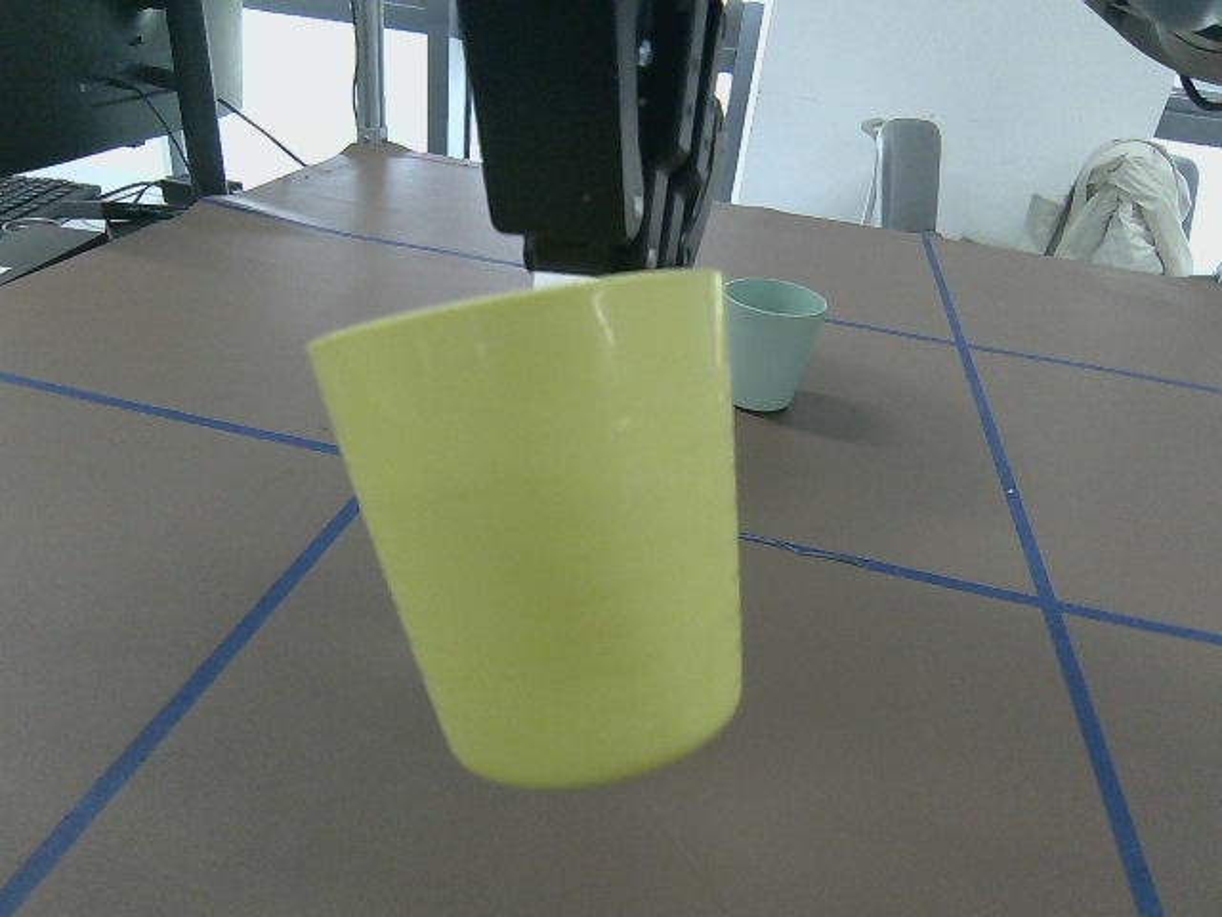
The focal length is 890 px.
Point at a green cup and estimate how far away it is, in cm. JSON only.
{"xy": [537, 440], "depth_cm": 13.7}
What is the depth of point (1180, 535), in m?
0.595
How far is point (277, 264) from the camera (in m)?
0.827
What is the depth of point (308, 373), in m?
0.648
